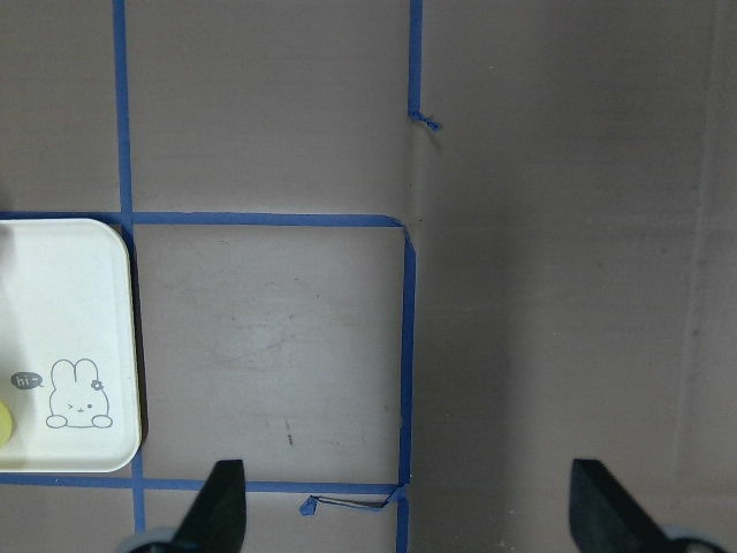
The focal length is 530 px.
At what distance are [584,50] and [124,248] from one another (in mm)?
410

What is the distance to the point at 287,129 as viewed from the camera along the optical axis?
441 millimetres

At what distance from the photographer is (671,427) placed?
18.43 inches

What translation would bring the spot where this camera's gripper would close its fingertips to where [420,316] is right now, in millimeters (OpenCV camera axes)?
(30, -25, 299)

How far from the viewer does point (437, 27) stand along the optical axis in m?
0.429

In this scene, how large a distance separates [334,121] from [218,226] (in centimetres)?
13.2

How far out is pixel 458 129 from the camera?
1.439 feet

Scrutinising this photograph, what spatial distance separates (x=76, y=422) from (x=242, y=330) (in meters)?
0.173

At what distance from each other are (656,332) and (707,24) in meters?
0.253

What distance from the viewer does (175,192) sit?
45.0 centimetres

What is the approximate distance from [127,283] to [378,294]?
0.699 ft

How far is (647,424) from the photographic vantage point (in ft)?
1.536

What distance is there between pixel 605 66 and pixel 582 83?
0.022 metres

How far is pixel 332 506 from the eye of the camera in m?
0.484

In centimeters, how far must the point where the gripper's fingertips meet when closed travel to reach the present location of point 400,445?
32.8

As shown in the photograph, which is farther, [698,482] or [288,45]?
[698,482]

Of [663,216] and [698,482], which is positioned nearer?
[663,216]

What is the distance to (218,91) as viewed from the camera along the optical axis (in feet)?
1.440

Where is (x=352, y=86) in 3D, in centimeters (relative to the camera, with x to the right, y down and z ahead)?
(-1.5, -15.7, 43.6)

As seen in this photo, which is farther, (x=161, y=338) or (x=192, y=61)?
(x=161, y=338)

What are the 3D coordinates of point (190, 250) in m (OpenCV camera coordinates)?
(-0.154, -0.024, 0.456)

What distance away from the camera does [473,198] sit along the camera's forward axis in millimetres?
446

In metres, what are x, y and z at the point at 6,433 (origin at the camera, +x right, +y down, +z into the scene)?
(-0.319, 0.135, 0.465)

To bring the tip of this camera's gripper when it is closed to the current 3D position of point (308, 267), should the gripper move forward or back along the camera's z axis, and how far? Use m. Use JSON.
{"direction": "forward", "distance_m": 0.296}

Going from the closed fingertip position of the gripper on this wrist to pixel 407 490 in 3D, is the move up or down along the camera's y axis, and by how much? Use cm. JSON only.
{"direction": "down", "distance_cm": 13.3}
